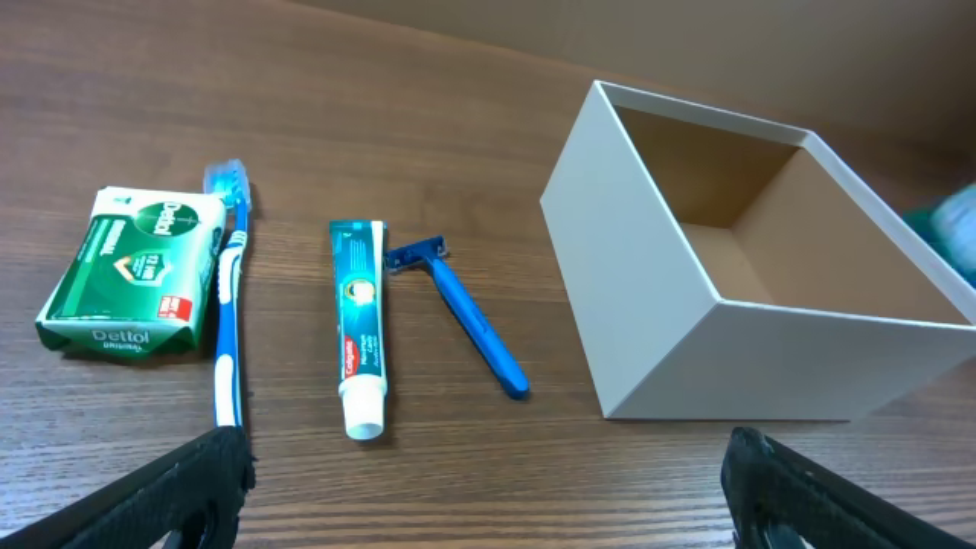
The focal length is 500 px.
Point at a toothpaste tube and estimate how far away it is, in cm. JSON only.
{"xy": [357, 238], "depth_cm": 28.8}
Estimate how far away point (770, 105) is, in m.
0.689
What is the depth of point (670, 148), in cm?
35.9
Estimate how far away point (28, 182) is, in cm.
26.5
